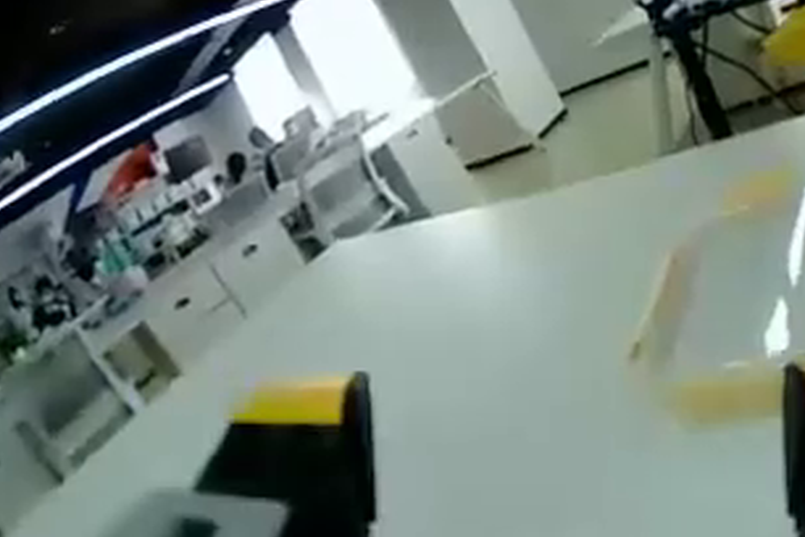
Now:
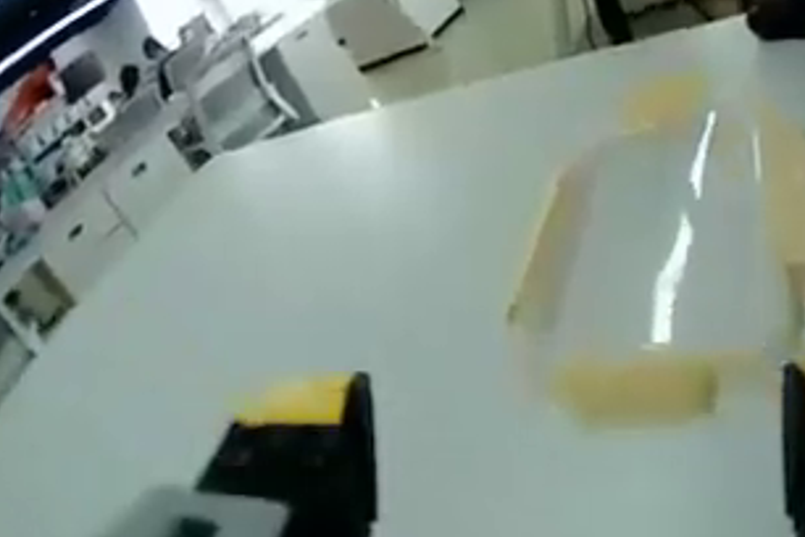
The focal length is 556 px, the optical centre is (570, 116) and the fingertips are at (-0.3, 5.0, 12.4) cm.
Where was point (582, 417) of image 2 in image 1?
[690, 428]
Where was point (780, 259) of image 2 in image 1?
out of view
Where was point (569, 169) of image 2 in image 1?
[678, 251]
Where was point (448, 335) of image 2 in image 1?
[575, 378]
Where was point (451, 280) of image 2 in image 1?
[577, 336]
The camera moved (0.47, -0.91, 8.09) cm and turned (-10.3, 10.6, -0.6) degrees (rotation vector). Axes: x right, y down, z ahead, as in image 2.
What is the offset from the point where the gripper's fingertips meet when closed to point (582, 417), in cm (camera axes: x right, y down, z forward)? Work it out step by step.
Same point in image 1: (690, 428)
Lens distortion: too large to triangulate
Estimated depth ≈ 21.4 cm
Right of the camera ≈ 0.5 cm
Down from the camera ≈ 12.9 cm
Offset = (right, down, depth) − fingertips = (0.5, 12.9, 21.4) − (-0.3, 5.0, 12.4) = (0.8, 7.9, 9.0) cm
Between the fingers? no
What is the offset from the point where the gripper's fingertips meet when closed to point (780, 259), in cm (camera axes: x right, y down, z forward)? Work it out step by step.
Same point in image 1: out of view, so can't triangulate
Estimated depth ≈ 24.6 cm
Right of the camera ≈ 10.0 cm
Down from the camera ≈ 6.8 cm
Offset = (right, down, depth) − fingertips = (10.0, 6.8, 24.6) − (-0.3, 5.0, 12.4) = (10.3, 1.8, 12.2) cm
Between the fingers? no
